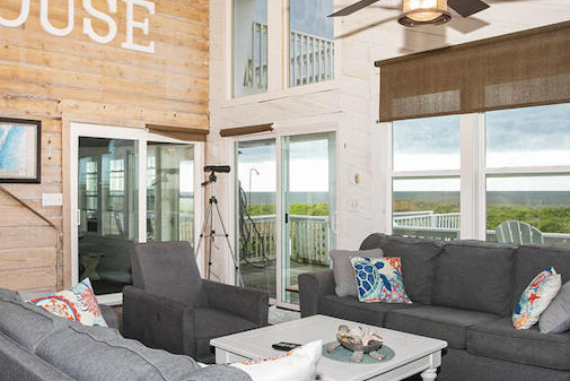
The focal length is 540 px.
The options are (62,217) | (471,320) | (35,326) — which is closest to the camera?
(35,326)

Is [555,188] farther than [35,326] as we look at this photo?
Yes

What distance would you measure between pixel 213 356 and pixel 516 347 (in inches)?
72.8

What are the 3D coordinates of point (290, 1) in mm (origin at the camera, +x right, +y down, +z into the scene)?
(41, -2093, 6084)

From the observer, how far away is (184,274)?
13.8 feet

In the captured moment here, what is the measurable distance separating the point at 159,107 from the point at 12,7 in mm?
1832

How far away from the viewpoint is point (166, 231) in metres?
6.27

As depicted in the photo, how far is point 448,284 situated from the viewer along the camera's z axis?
4.16m

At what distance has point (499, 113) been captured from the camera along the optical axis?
462cm

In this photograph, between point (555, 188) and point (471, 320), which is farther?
point (555, 188)

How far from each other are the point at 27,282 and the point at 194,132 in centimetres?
276

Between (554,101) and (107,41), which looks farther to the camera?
(107,41)

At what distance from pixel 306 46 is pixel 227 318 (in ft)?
10.7

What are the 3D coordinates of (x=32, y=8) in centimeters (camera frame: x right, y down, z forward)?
(-242, -173, 499)

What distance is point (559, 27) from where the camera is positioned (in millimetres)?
4155

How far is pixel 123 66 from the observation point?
18.8ft

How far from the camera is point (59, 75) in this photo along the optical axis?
520 centimetres

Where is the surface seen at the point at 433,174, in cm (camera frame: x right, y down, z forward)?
(130, -14, 495)

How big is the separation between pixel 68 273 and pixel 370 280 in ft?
9.79

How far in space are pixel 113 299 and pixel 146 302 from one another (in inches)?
86.8

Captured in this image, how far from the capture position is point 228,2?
651 centimetres

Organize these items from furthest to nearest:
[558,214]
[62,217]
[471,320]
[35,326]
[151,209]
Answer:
[151,209], [62,217], [558,214], [471,320], [35,326]

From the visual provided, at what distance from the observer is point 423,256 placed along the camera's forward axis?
4.34 meters
